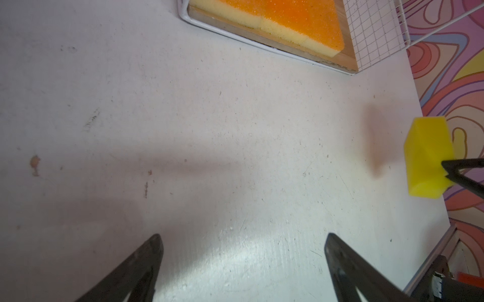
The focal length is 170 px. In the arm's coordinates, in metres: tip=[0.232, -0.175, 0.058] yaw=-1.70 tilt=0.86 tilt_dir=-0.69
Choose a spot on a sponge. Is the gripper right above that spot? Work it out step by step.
Sponge: pixel (427, 147)
Spot straight below the gripper: (209, 229)
Offset right in the image ≈ 0.265 m
Offset up in the image ≈ 0.079 m
Image right, in the arm's axes = (cos(yaw), sin(yaw)) = (cos(-1.70), sin(-1.70)) = (-0.129, -0.992)
Image up, in the arm's axes = (-sin(yaw), cos(yaw)) = (0.992, -0.129)
Move = offset right × image right + offset up × image up = 0.265 × (-0.129, -0.992) + 0.079 × (0.992, -0.129) = (0.044, -0.273) m
Target = tip + move = (0.232, -0.175) + (0.044, -0.273) = (0.276, -0.448) m
Length of the move = √(0.044² + (-0.273)²) = 0.277 m
Lined up (within 0.02 m)? 0.277 ≥ 0.02, so no
